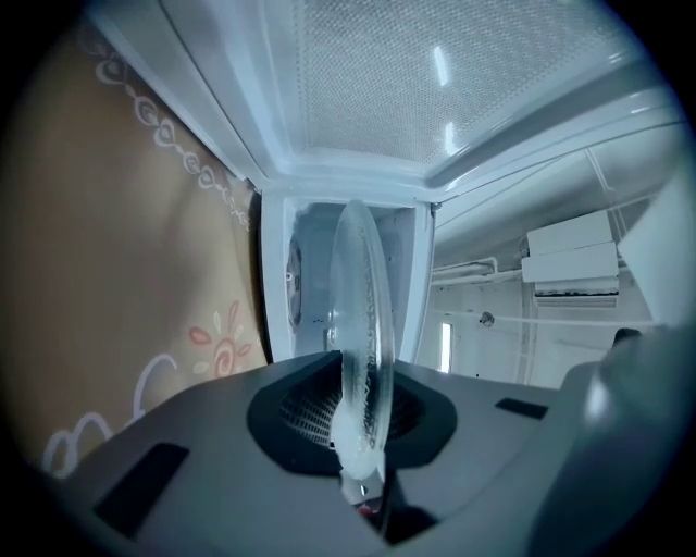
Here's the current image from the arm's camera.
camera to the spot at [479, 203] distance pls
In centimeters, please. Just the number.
111.5
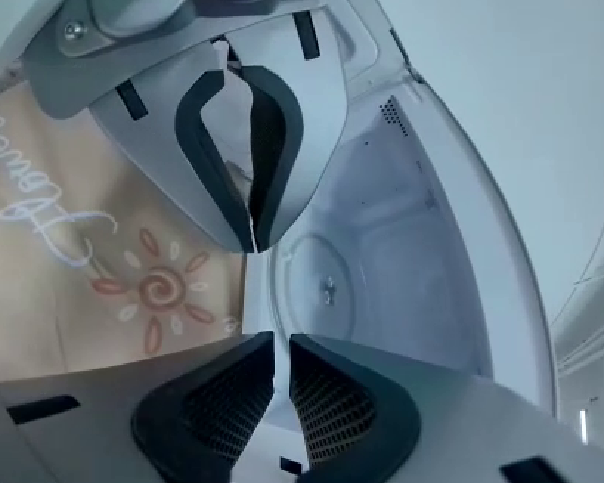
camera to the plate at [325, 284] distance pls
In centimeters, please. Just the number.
31.7
